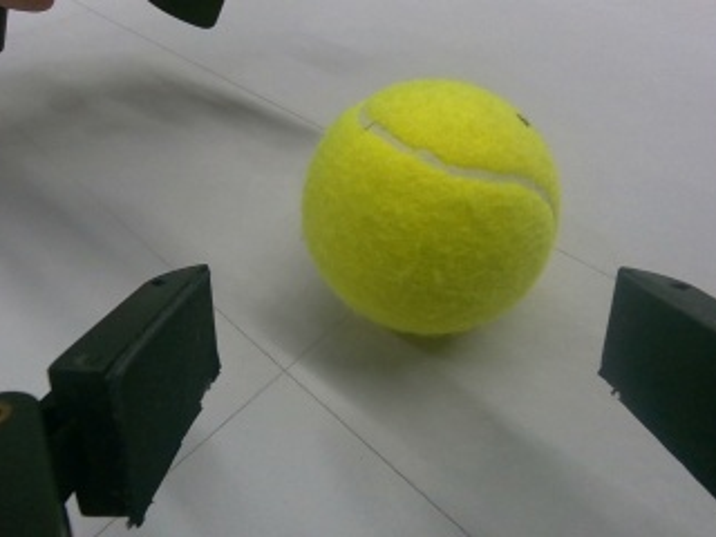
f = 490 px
Seen from the camera, the ball at pixel column 430, row 206 lies at a depth of 10 cm.
The direct distance between the spot at pixel column 269, row 432 and the ball at pixel column 430, row 206 works out to 7 cm.
The segment joining the spot at pixel column 41, row 265 and the spot at pixel column 249, row 119 has a length of 11 cm.
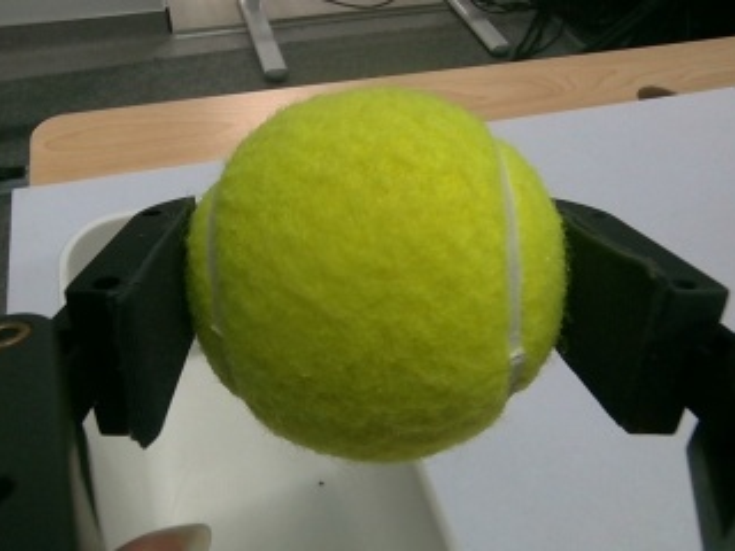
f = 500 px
Seen from the camera, the held ball at pixel column 370, row 269 lies at a depth of 6 cm.
The direct distance between the spot at pixel column 246, row 283 and the spot at pixel column 685, row 501 works out to 27 cm.
The segment joining the spot at pixel column 17, row 102 and the held ball at pixel column 370, row 269 has a length of 167 cm.
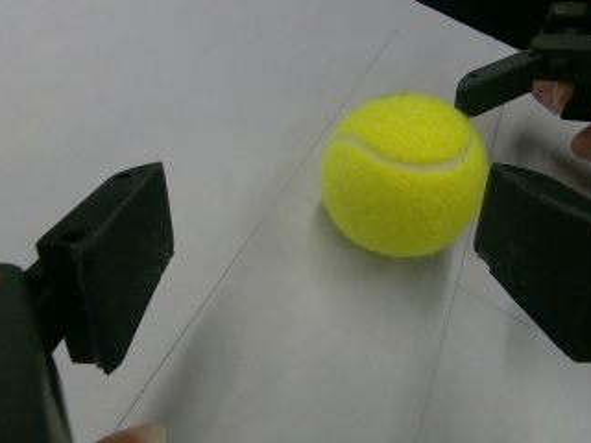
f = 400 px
Seen from the camera, the ball at pixel column 405, row 172 lies at a depth of 14 cm.
The direct distance between the spot at pixel column 196, row 59 and the ball at pixel column 405, row 172 works out to 15 cm.
The segment joining the spot at pixel column 530, row 63 and the spot at pixel column 388, row 71 has a length of 10 cm.
